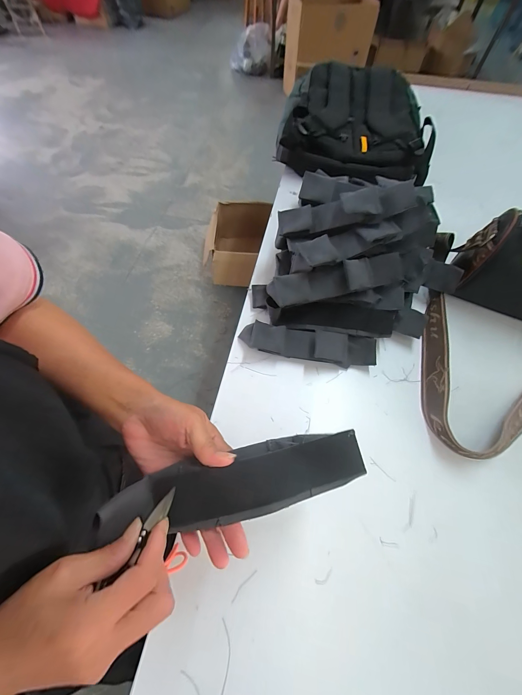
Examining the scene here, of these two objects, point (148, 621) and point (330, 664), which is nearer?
point (148, 621)

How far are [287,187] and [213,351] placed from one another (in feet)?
2.732

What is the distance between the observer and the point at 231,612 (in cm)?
29.1

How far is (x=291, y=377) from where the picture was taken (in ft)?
1.388

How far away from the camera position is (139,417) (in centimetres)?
24.9

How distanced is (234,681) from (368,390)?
14.05 inches

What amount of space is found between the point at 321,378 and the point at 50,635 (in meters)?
0.362

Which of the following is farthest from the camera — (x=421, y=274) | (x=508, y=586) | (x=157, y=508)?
(x=421, y=274)

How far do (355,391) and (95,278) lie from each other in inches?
70.10

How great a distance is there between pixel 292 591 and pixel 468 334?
0.457m

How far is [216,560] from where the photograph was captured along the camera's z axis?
215 millimetres

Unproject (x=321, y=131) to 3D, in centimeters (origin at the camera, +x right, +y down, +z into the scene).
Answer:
(14.3, -51.2, 64.5)

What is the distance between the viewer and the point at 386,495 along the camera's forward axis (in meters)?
0.349

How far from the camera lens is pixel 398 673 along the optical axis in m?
0.272

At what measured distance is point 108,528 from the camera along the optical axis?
0.686ft

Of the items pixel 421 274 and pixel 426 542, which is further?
pixel 421 274

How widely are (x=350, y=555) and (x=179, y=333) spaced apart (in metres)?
1.252

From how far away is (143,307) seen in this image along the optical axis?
1519 millimetres

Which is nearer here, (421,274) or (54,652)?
(54,652)

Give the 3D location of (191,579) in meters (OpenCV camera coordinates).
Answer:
(-0.076, 0.257, 0.302)

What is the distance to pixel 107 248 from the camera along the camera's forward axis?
6.014 feet

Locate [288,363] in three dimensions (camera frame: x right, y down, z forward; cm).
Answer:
(4.3, 2.6, 43.6)

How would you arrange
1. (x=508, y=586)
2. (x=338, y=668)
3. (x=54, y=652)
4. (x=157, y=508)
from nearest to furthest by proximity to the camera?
1. (x=54, y=652)
2. (x=157, y=508)
3. (x=338, y=668)
4. (x=508, y=586)
